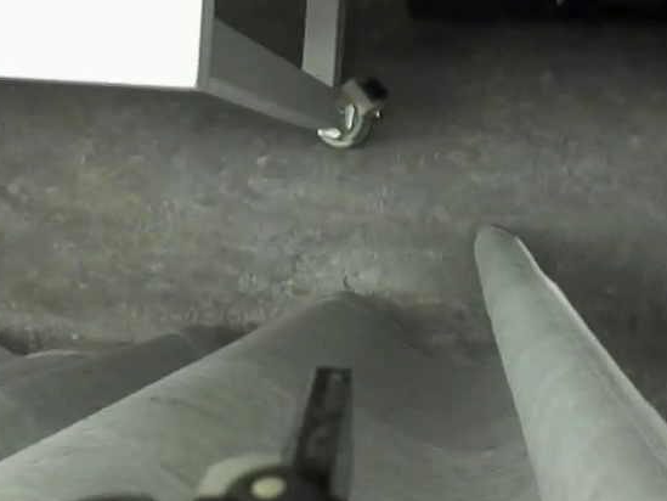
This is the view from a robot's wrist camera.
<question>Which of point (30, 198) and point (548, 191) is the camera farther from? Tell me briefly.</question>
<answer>For point (30, 198) versus point (548, 191), the deeper object is point (30, 198).</answer>
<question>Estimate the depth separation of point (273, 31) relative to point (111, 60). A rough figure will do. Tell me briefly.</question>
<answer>The extra depth of point (273, 31) over point (111, 60) is 0.8 meters.</answer>
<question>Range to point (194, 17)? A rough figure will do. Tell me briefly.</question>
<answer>The z-distance from the camera to point (194, 17) is 0.6 meters.</answer>
